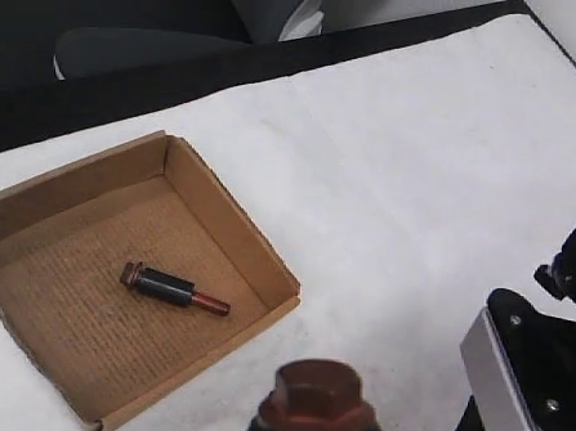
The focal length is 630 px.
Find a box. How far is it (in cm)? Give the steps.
Pixel: (61, 180)
Edge pixels: (12, 335), (227, 191)
Size in the image = √((227 − 12)² + (335 − 191)²) = 259 px
Actual size ≈ 16.6 cm
Distance = focal length × actual size / size in the image = 630 × 16.6 / 259 = 40.4 cm
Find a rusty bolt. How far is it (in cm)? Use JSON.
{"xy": [317, 403], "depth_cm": 10.1}
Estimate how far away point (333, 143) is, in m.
0.560
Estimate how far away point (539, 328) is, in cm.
27.5
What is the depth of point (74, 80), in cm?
48.9
